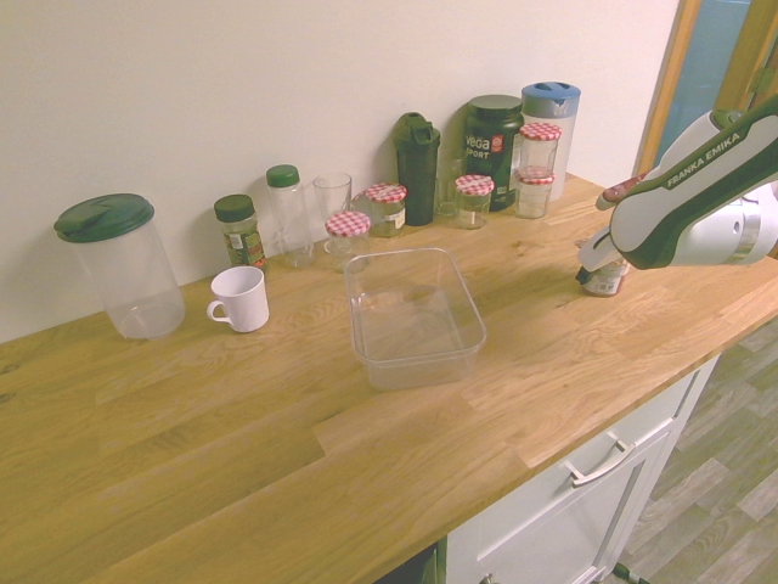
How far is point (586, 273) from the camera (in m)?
0.796
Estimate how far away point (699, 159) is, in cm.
46.3
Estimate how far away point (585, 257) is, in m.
0.713
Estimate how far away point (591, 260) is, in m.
0.706
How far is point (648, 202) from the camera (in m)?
0.520
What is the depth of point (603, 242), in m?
0.674
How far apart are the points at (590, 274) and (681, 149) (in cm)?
25.5
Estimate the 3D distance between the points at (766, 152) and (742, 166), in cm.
2.1
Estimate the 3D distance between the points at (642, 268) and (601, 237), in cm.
11.7
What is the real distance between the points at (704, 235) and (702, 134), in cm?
12.5
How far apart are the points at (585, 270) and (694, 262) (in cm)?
25.3
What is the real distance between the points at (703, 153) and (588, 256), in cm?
25.9
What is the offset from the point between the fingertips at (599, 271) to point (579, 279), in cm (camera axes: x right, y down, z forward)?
-4.3, 1.3, -1.8
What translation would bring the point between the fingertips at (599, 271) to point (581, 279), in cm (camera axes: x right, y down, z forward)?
-4.2, 1.4, -2.6
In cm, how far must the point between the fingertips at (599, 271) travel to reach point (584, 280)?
5.3
